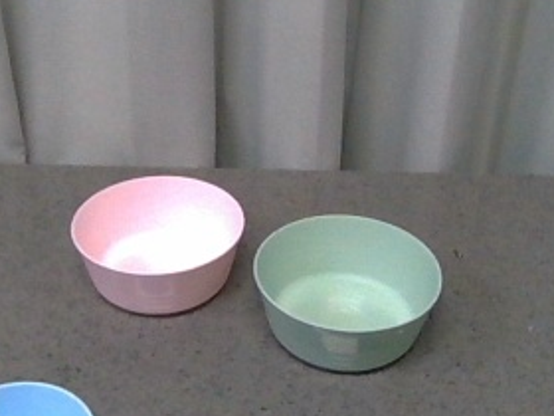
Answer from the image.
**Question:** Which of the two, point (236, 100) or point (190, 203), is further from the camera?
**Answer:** Point (236, 100)

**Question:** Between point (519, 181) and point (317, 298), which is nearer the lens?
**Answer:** Point (317, 298)

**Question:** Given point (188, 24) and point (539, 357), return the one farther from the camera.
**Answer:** Point (188, 24)

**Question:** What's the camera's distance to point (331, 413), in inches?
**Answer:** Roughly 18.4 inches

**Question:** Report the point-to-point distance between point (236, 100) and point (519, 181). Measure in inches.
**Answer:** Roughly 10.2 inches

